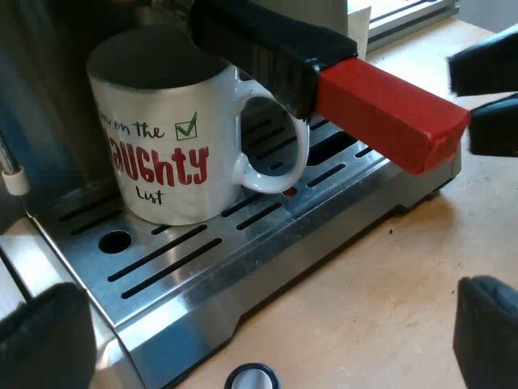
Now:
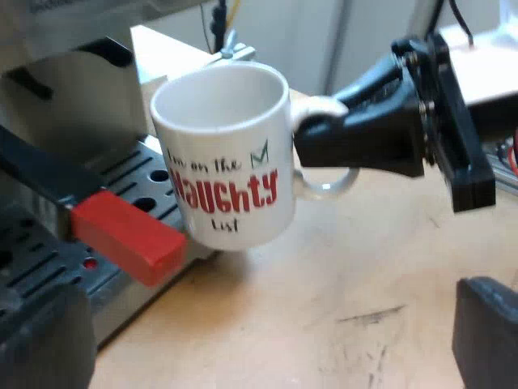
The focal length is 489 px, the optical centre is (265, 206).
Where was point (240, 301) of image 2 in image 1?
[450, 259]
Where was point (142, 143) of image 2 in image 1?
hidden
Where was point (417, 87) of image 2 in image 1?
out of view
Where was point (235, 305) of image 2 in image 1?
[443, 263]
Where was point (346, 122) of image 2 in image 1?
out of view
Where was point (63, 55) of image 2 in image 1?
out of view
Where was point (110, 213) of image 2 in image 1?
[368, 80]
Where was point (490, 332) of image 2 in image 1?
on the gripper
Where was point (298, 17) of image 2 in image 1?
out of view
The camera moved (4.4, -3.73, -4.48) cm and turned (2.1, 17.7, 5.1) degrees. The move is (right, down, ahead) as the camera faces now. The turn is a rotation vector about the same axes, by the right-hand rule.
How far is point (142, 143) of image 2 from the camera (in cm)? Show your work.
In image 1: hidden, so can't triangulate
Depth ≈ 48.6 cm
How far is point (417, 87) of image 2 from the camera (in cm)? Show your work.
In image 1: out of view, so can't triangulate
Depth ≈ 27.3 cm
